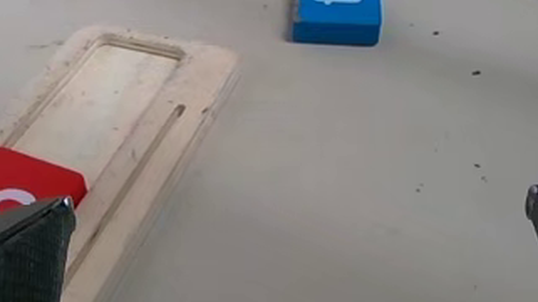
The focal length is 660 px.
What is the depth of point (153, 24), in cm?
24.8
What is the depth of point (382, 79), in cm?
22.4
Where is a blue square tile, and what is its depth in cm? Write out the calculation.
Pixel: (339, 9)
Opposite edges: (296, 8), (381, 12)
Size in pixels = sqrt((381 - 296)^2 + (12 - 8)^2) = 85 px
Physical size: about 3.1 cm
Depth = focal length * physical size / size in pixels = 660 * 3.1 / 85 = 24.1 cm
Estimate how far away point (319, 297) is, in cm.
16.1
